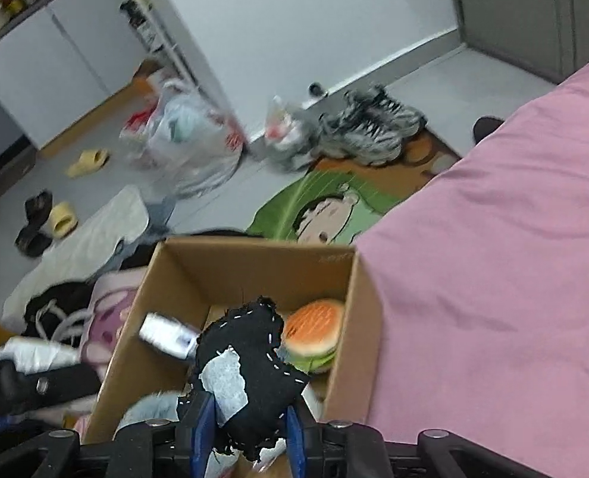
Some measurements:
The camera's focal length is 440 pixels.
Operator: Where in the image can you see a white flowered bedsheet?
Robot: not visible
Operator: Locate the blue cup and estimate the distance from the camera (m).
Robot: no blue cup in this image
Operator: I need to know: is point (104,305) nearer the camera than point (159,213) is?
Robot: yes
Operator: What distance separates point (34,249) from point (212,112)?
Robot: 0.88 m
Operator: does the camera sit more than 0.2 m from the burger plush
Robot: yes
